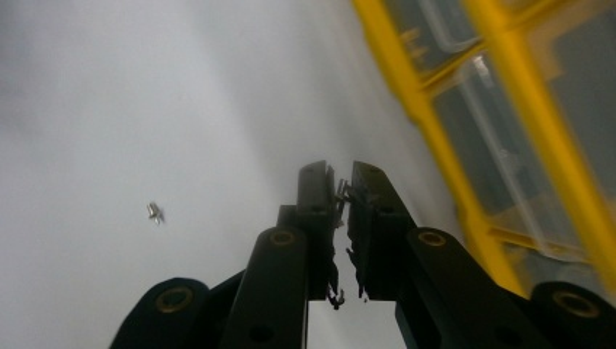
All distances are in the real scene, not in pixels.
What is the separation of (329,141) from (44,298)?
25.4cm

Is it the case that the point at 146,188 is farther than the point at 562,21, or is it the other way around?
the point at 146,188

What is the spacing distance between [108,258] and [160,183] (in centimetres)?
7.1

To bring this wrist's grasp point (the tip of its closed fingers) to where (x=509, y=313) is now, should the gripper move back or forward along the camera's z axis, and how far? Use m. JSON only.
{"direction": "back", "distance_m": 0.062}

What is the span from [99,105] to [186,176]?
8.8cm

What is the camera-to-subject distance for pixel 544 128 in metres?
0.143

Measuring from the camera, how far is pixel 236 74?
25.2 cm

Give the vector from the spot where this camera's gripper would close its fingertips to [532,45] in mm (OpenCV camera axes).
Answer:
(88, -62, 23)

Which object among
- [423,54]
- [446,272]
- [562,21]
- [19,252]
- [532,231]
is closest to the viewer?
[446,272]

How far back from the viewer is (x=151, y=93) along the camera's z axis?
0.816ft

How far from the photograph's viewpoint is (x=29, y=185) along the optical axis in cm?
24.3

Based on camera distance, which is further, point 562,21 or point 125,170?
point 125,170

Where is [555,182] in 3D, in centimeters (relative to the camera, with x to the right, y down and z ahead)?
(11.8, 0.4, 14.9)

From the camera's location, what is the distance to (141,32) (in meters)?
0.249

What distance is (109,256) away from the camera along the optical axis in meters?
0.246

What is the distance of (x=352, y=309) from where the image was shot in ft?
0.838

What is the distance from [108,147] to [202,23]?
12.3 cm

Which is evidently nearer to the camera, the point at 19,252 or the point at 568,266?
the point at 568,266

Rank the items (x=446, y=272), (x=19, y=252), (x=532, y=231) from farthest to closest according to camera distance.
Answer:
(x=19, y=252) > (x=532, y=231) > (x=446, y=272)

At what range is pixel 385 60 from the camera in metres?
0.239

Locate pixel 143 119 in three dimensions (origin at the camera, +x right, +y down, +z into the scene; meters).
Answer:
(-0.130, -0.043, 0.248)

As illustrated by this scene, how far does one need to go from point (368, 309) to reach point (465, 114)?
0.545 ft

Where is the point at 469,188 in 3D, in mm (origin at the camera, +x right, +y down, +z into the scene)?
(122, 11, 235)

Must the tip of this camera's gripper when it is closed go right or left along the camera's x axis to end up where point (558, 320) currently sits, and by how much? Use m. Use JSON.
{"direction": "right", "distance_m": 0.033}

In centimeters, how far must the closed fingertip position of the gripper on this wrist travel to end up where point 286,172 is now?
14.4

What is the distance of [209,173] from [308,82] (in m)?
0.108

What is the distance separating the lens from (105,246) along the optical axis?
0.246m
